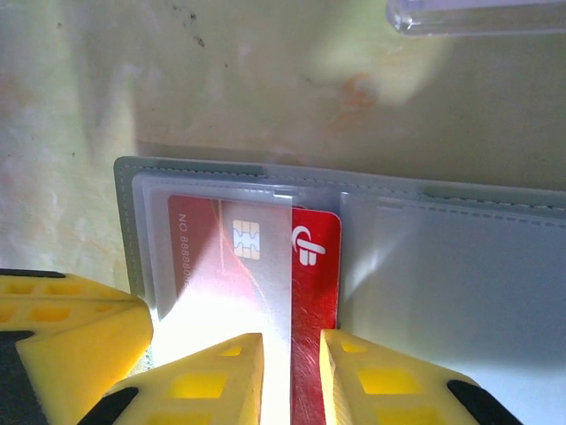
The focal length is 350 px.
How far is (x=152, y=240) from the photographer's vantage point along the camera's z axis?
0.114m

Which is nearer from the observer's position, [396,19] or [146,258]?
[396,19]

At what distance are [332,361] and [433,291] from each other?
0.096 ft

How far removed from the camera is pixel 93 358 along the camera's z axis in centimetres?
9.9

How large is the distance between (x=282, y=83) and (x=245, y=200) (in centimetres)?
3.3

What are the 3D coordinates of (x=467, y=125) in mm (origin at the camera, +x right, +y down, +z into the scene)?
(40, -19, 75)

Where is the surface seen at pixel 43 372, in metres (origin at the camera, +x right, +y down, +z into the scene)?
(-0.062, 0.041, 0.087)

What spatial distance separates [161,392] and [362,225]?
5.5 cm

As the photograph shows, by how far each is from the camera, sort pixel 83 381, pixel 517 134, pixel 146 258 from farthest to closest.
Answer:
1. pixel 146 258
2. pixel 83 381
3. pixel 517 134

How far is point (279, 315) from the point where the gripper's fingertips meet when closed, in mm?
10

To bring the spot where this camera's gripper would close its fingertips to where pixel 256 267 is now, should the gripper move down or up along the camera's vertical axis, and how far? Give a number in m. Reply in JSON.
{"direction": "up", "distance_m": 0.021}

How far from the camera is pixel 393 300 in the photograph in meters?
0.085

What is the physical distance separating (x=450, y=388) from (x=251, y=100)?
0.083 m

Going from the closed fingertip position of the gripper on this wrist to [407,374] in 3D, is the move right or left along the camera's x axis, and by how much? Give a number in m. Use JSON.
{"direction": "right", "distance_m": 0.023}

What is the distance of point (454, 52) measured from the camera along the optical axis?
7.3 centimetres

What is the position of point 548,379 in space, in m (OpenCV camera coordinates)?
(0.057, 0.036, 0.074)

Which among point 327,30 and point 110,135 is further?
point 110,135

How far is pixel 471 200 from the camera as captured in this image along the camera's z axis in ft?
0.254

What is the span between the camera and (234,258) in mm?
101

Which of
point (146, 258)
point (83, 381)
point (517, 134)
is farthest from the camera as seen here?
point (146, 258)

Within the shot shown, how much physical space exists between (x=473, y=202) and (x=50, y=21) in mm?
156

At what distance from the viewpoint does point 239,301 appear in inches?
4.11

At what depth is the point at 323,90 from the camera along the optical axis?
88mm

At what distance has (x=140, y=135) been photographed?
0.396ft

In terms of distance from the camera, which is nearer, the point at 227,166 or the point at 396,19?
the point at 396,19

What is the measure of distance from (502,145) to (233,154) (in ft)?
0.231

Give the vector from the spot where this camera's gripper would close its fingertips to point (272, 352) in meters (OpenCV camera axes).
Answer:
(-0.006, 0.006, 0.011)
